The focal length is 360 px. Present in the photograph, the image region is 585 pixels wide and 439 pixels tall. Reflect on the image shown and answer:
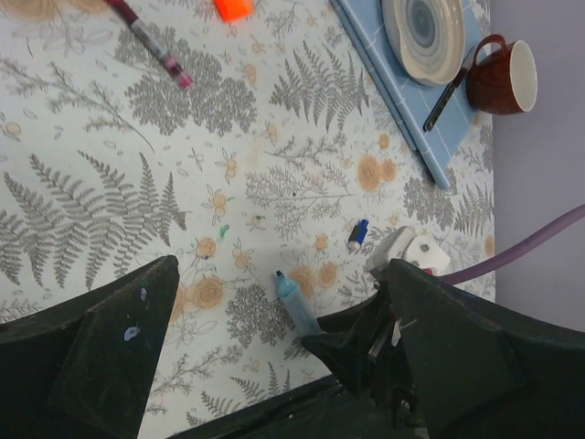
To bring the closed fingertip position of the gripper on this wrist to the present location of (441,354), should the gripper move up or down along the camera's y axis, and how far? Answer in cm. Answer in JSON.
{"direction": "down", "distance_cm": 1.9}

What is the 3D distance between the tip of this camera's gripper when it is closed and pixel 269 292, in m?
0.214

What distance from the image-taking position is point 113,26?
27.0 centimetres

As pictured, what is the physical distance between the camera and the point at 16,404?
0.062 metres

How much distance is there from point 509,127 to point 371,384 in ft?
2.059

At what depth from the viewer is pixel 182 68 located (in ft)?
0.995

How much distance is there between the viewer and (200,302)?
31.2 cm

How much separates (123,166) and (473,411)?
0.269m

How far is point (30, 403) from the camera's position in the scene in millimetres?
65

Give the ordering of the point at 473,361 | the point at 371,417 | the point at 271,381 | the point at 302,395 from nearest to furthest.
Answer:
the point at 473,361, the point at 271,381, the point at 302,395, the point at 371,417

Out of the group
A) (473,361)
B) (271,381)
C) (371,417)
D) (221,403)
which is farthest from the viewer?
(371,417)

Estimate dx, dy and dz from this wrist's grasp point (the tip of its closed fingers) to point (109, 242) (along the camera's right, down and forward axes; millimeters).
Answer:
(-131, -3, 118)

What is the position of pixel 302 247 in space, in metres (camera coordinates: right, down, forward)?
(0.018, 0.026, 0.383)

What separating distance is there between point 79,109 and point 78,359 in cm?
23.3

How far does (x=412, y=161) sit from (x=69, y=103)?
0.423 m

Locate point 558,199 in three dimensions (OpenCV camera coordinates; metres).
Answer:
(0.492, -0.041, 0.637)

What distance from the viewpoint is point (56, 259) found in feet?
0.808

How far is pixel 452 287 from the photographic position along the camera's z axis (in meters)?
0.108

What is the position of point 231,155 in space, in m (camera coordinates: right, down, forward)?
(-0.050, -0.063, 0.332)

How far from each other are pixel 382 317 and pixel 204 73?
0.833ft

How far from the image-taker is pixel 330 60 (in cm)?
41.1

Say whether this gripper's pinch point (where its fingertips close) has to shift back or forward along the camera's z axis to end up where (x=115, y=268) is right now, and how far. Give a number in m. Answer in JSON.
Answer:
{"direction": "forward", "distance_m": 0.121}

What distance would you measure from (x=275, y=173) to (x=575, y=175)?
576 millimetres

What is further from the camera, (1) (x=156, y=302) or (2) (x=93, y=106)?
(2) (x=93, y=106)

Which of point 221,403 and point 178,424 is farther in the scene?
point 221,403

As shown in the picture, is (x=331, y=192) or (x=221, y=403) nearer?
(x=221, y=403)

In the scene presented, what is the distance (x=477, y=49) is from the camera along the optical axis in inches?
21.70
